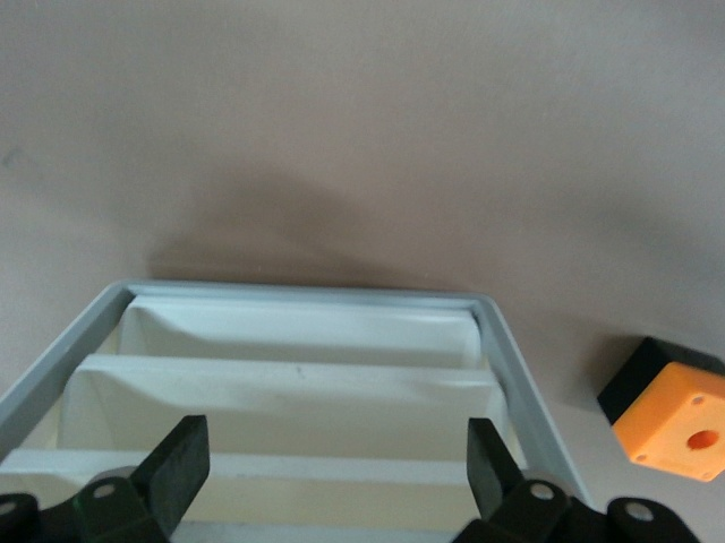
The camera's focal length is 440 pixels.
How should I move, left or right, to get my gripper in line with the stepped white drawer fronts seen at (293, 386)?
left
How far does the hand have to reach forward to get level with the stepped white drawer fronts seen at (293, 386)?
9.9cm
